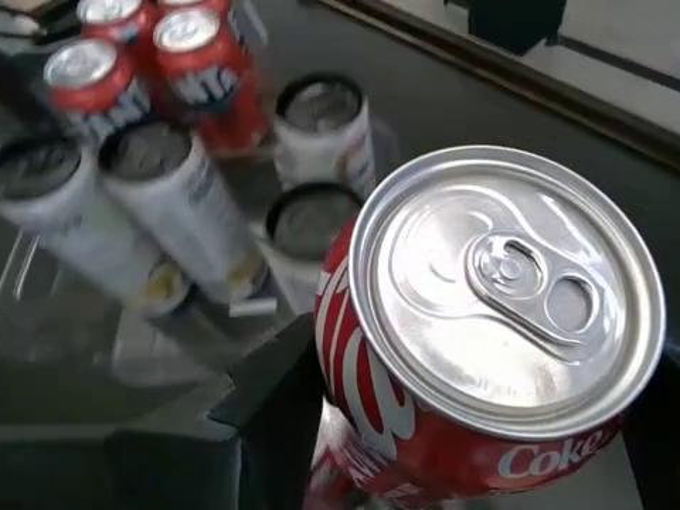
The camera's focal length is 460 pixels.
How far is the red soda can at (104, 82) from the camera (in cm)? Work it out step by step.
Physical span ≈ 5.4 cm
Edges: (57, 107), (132, 68)
Span in pixels = sqrt((132 - 57)^2 + (107 - 68)^2) = 85 px
Distance from the camera = focal length * physical span / span in pixels = 460 * 5.4 / 85 = 29.2 cm
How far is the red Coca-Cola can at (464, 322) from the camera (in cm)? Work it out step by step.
Physical span ≈ 6.1 cm
Edges: (316, 345), (662, 292)
Span in pixels = sqrt((662 - 316)^2 + (345 - 292)^2) = 350 px
Distance from the camera = focal length * physical span / span in pixels = 460 * 6.1 / 350 = 8.0 cm
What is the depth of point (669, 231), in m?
0.424
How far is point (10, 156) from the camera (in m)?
0.271
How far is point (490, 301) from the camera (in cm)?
7.3
